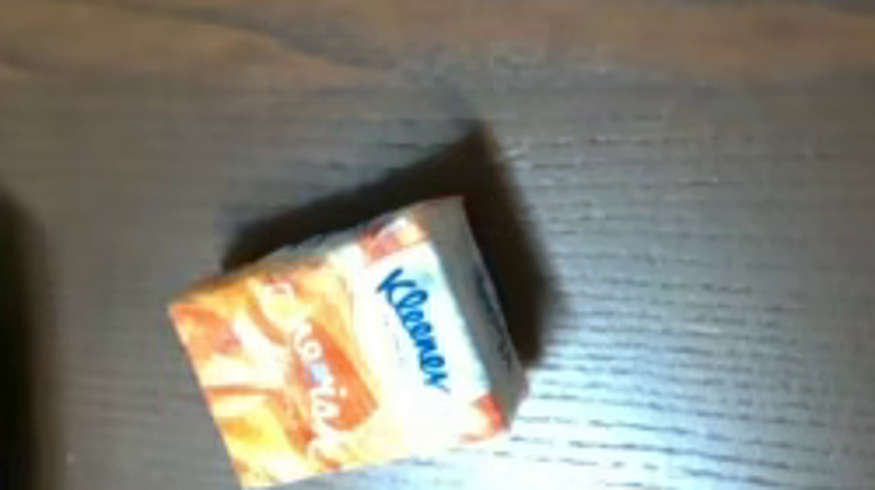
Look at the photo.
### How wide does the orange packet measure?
approx. 51 millimeters

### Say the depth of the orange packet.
approx. 254 millimeters

